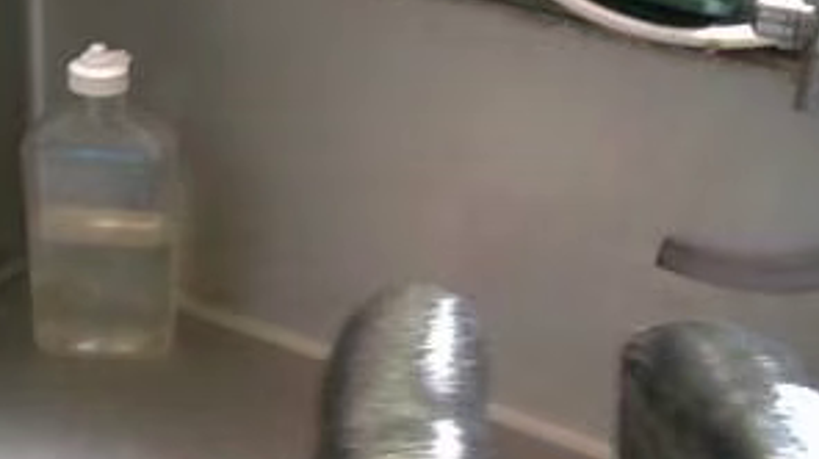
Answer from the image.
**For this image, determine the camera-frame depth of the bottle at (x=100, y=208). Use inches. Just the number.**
23.0

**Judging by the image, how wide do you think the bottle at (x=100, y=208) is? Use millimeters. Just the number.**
82

